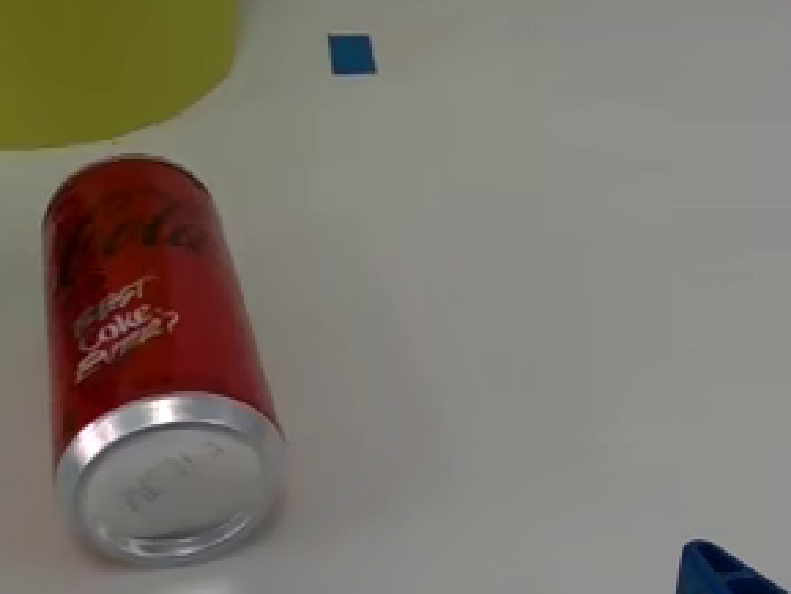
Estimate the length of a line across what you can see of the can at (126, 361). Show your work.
Real span ≈ 4.7 cm
Endpoints: (53, 367), (255, 353)
Span in pixels = √((255 - 53)² + (367 - 353)²) = 202 px
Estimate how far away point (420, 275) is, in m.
0.35
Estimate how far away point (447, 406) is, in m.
0.30
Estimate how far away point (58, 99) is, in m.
0.40
